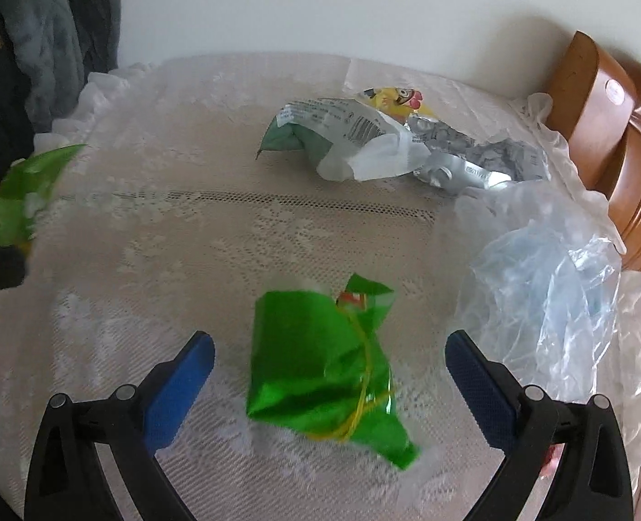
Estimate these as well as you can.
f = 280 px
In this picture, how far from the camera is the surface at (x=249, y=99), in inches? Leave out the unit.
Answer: 9.5
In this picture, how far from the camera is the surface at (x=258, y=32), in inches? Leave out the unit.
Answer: 11.6
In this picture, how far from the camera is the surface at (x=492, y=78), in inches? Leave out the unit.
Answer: 12.3
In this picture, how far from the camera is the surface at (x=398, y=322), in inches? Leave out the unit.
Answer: 5.7
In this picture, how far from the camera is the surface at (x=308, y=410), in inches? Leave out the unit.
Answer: 3.5
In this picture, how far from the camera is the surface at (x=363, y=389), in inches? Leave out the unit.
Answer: 3.5
